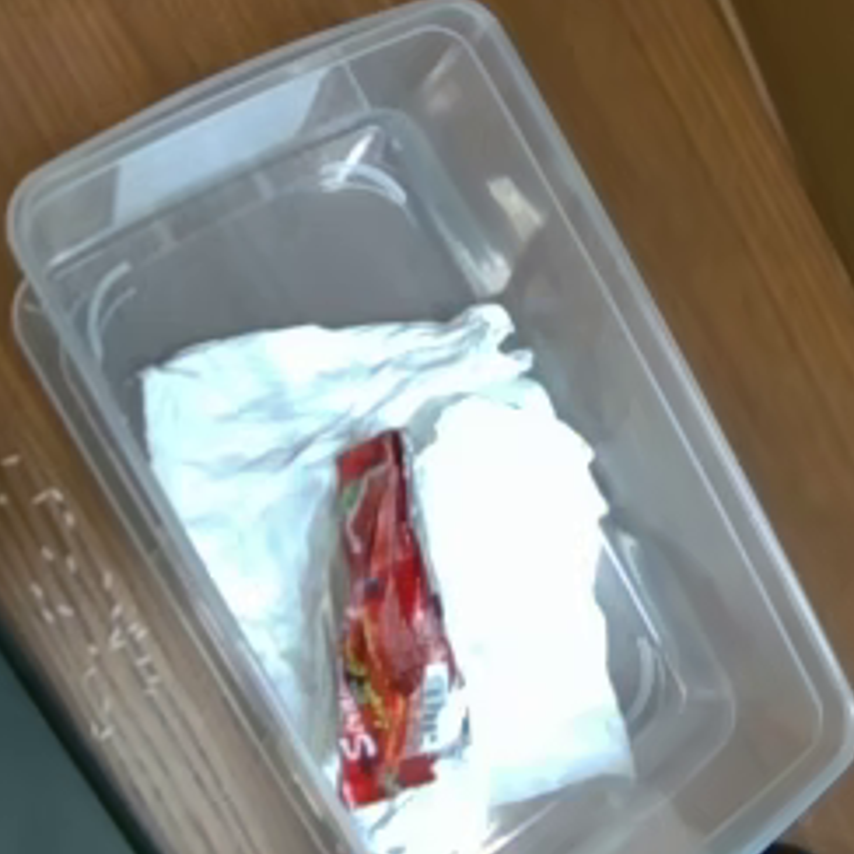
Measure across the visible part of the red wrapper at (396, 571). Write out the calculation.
Real size ≈ 13.0 cm
Endpoints: (393, 432), (403, 789)
Size in pixels = √((403 - 393)² + (789 - 432)²) = 357 px
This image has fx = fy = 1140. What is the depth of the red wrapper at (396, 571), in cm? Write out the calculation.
Depth = focal length · real size / size in pixels = 1140 · 13.0 / 357 = 41.5 cm
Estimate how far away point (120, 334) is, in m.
0.44
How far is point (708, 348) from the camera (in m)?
0.53
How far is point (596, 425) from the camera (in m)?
0.47
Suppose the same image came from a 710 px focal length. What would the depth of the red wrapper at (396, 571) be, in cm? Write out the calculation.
Depth = focal length · real size / size in pixels = 710 · 13.0 / 357 = 25.9 cm
